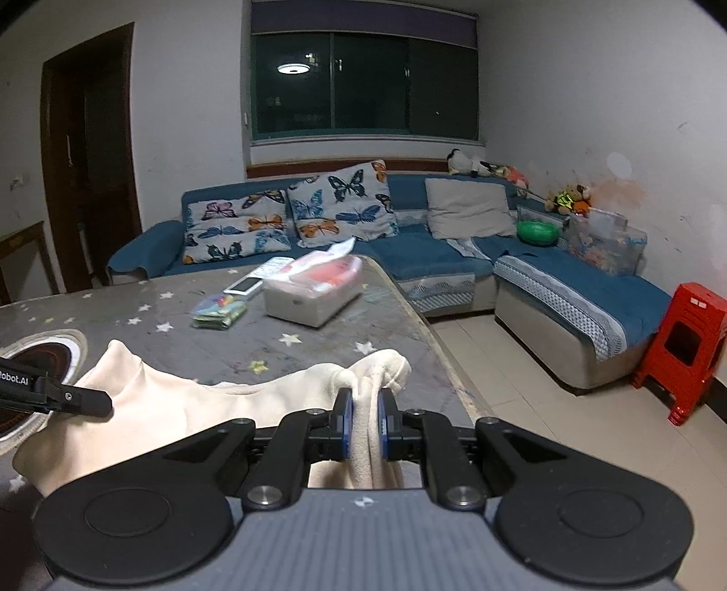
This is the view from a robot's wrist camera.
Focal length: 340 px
What is the distance between the camera and pixel (371, 131)? (in inches) Leave out the unit.
99.8
For this image, determine the depth of pixel (543, 539). (in inches) Leave out the unit.
1.5
Pixel (226, 329): less than 7.8 inches from camera? (yes/no)
no
Where along the depth axis is pixel (641, 411), counting from the camera? (in inches) Leave out the unit.
40.2
Along the viewing direction, how far away is pixel (212, 447)? (in inches) Leave out the unit.
3.0
How far does pixel (410, 190) lie from the point of view of this shot? (in inches) Leave out the unit.
79.6
What's the distance to pixel (397, 164) from the camera position? (in inches) Leave out the unit.
89.4
